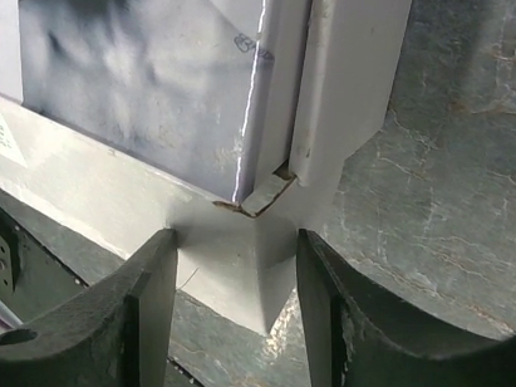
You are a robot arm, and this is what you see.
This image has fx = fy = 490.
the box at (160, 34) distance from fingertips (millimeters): 64
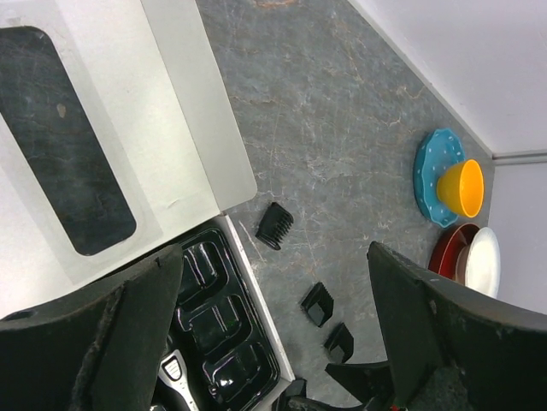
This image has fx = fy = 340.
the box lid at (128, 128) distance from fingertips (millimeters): 172
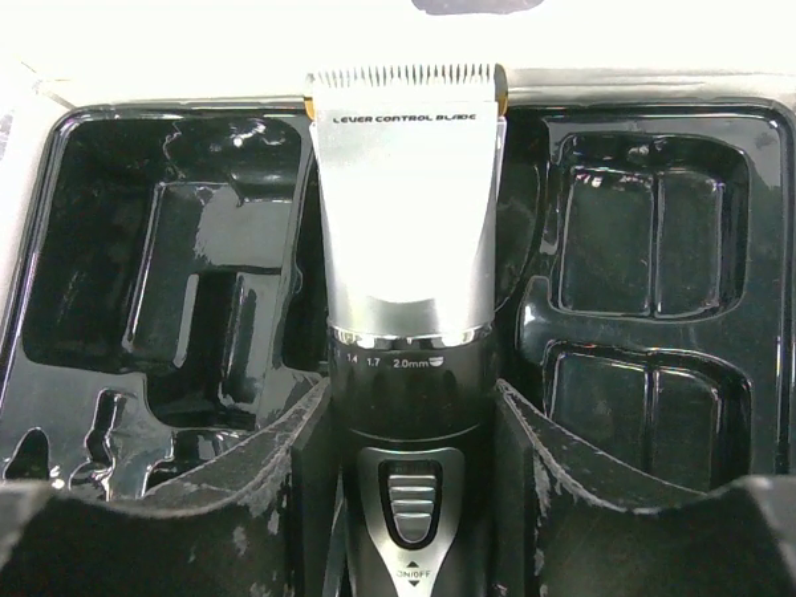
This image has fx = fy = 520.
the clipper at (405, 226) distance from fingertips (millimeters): 56
